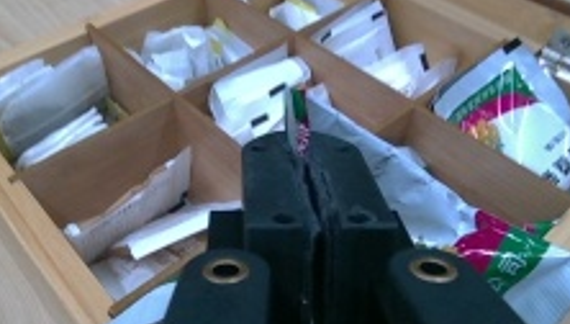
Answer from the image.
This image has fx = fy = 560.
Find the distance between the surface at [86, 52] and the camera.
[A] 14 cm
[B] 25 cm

B

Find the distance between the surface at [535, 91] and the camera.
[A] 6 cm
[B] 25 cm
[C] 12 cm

B

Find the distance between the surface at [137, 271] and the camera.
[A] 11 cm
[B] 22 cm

B

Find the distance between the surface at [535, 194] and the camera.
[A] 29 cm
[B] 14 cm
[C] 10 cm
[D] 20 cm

D

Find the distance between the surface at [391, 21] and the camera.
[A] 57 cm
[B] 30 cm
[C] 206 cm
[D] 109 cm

B

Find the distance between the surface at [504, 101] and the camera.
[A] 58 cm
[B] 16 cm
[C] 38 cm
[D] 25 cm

D

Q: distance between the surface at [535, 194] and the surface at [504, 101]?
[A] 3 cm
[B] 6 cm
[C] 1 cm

B

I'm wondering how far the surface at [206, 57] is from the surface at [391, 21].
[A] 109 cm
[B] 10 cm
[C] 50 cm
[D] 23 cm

B

